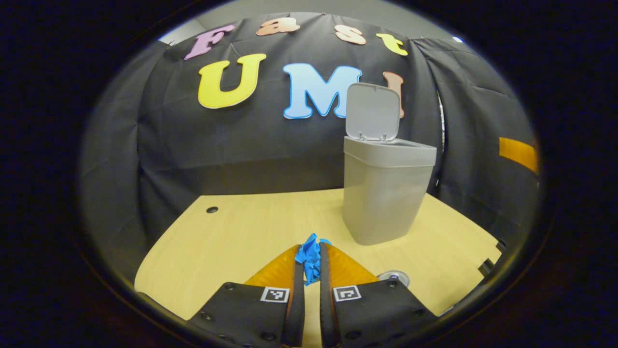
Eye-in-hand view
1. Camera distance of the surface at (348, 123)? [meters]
0.465 meters.
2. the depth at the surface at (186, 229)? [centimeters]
42.9 centimeters.
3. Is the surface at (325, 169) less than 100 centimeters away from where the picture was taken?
Yes.
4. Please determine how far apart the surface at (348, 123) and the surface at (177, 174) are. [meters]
0.930 meters.
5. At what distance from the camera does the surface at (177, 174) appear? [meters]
0.663 meters.
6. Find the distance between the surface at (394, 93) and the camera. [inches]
16.9 inches.
